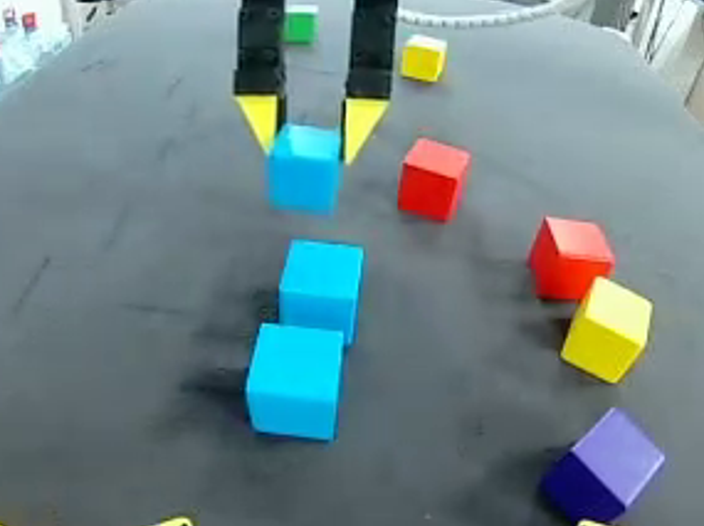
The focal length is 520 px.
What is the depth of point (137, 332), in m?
0.212
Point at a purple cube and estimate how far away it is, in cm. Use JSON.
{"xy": [596, 482], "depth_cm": 16.4}
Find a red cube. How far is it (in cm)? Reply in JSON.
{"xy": [569, 255], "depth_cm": 23.1}
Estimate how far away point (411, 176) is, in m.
0.266
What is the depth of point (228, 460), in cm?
18.2
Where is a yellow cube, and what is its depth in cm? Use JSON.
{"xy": [608, 334], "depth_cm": 20.7}
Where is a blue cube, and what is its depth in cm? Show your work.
Position in the image: (295, 371)
Endpoints: (288, 433), (299, 328)
Size in the image = √((299 − 288)² + (433 − 328)²) = 106 px
Actual size ≈ 3.8 cm
Distance = focal length × actual size ÷ size in the image = 520 × 3.8 ÷ 106 = 18.6 cm
